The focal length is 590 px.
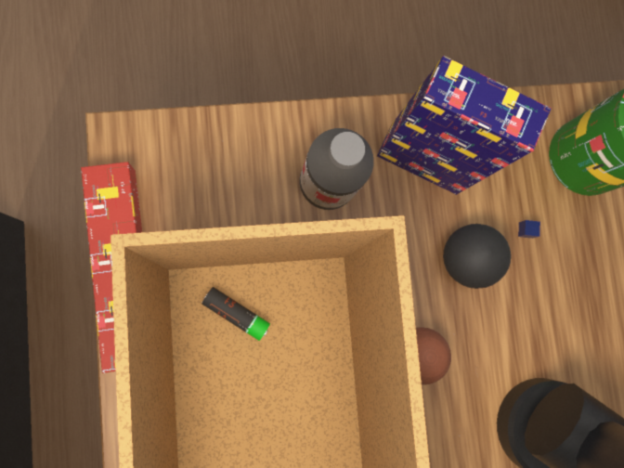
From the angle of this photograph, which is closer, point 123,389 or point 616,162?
point 123,389

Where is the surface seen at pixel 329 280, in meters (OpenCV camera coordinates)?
(0.018, 0.049, 0.617)

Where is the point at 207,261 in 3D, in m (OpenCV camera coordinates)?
(-0.097, 0.025, 0.541)

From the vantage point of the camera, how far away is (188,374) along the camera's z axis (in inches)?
23.20

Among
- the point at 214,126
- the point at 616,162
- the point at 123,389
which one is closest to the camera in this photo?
the point at 123,389

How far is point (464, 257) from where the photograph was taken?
22.77 inches

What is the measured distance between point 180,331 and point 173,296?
0.121ft

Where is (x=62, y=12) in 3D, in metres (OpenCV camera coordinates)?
(-0.562, -0.498, 1.305)

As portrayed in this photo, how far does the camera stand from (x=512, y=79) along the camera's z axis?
139.8 cm

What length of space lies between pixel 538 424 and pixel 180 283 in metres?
0.37

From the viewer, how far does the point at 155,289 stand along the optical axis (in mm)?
507

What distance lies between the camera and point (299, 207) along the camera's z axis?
2.057ft

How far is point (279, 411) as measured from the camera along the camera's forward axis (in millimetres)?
594

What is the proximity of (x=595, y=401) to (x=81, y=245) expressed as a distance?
3.423 feet

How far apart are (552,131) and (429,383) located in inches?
12.55

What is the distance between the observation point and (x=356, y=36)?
1.37 m

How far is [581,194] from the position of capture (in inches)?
25.79

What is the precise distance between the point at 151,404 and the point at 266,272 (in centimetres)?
19.9

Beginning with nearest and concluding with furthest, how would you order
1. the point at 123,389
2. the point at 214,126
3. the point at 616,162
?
the point at 123,389 < the point at 616,162 < the point at 214,126

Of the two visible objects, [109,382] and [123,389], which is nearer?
[123,389]

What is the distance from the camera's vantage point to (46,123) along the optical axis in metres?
1.27

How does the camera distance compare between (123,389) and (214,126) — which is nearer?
(123,389)

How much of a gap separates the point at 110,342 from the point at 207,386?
0.350ft
